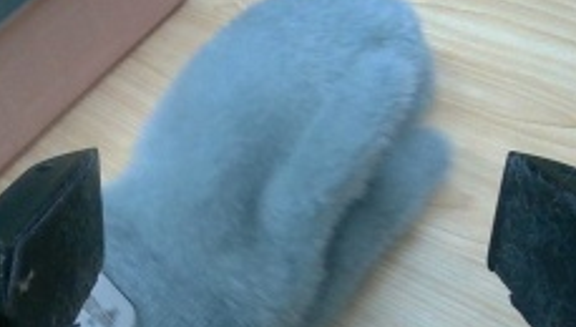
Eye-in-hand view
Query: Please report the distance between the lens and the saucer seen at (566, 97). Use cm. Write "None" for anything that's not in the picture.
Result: None
